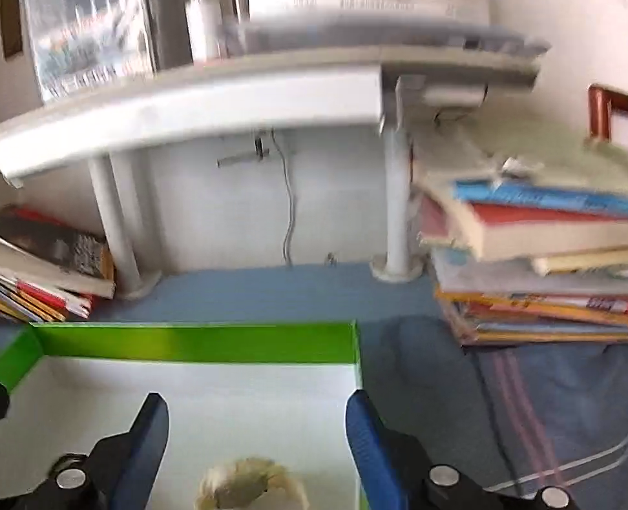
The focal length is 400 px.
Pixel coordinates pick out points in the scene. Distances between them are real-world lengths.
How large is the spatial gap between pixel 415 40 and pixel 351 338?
20.1 centimetres

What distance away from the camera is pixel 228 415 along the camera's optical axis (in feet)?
0.89

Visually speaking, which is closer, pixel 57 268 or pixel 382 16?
pixel 382 16

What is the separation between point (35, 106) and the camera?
1.459 feet

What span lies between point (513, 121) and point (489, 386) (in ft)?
1.06

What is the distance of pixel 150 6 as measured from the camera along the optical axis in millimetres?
286

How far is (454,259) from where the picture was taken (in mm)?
310

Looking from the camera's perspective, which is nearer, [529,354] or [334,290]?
[529,354]

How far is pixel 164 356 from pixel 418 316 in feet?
0.77

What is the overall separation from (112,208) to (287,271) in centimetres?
23.9

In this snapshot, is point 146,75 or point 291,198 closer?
point 146,75

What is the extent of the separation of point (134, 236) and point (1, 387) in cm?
39.5

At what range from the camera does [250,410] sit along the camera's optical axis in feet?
0.90

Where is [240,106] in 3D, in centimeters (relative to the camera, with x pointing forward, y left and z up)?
(19.6, 3.7, 7.9)

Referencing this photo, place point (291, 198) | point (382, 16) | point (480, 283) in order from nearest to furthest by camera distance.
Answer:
1. point (382, 16)
2. point (480, 283)
3. point (291, 198)

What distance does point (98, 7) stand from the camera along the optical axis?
0.908ft

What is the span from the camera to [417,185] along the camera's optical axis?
0.42 meters

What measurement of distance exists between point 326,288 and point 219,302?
12.8 centimetres

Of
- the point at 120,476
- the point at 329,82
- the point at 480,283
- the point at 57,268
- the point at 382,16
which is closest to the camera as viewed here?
the point at 120,476

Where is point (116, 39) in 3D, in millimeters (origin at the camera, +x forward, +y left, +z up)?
(292, 169, 204)

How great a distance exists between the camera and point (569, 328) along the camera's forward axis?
310 millimetres

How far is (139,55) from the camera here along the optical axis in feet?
0.99

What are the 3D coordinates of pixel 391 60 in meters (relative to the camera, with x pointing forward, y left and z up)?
(0.193, -0.044, 0.105)
